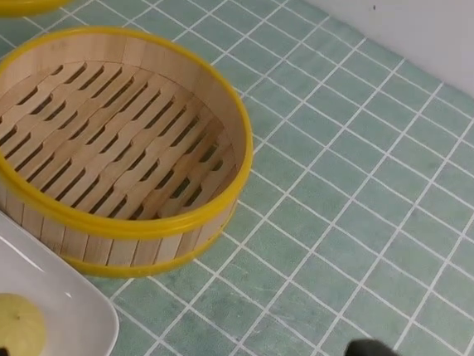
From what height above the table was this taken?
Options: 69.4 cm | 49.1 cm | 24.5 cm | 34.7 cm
49.1 cm
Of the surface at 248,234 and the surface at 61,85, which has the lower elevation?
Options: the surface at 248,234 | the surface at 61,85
the surface at 248,234
